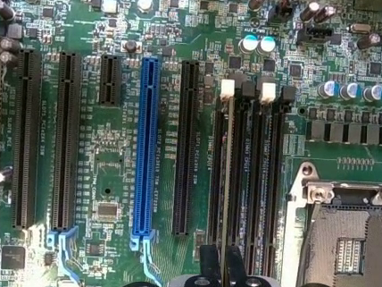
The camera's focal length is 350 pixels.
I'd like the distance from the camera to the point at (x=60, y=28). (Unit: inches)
7.2
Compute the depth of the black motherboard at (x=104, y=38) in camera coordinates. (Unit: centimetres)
18.5
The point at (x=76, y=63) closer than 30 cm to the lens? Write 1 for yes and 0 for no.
1
